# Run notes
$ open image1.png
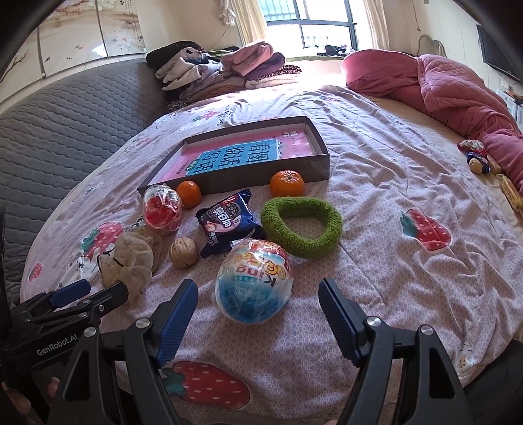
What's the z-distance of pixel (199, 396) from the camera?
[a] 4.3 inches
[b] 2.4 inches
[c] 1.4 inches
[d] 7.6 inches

a

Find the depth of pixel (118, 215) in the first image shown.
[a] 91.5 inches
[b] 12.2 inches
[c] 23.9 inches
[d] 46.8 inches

b

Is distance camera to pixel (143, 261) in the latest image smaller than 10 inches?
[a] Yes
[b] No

a

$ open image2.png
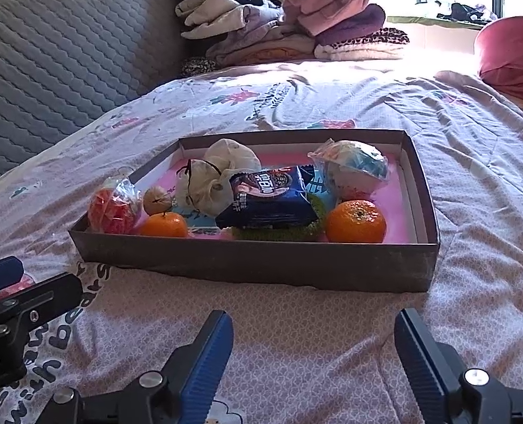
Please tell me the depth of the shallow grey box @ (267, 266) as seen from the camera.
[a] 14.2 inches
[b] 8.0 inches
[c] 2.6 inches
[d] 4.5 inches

b

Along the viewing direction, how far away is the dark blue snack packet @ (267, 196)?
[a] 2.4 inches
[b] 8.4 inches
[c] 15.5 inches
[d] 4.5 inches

b

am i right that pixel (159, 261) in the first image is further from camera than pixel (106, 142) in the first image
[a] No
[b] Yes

a

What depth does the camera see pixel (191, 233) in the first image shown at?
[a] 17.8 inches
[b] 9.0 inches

b

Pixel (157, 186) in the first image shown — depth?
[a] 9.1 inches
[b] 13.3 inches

a

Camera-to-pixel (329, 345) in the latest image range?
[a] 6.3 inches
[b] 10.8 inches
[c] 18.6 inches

a

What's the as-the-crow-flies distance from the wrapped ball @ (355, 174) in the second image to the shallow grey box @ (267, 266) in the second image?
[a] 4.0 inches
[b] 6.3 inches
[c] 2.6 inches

a

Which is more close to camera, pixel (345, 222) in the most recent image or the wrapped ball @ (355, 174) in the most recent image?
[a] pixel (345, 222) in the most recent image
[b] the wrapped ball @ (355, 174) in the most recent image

a

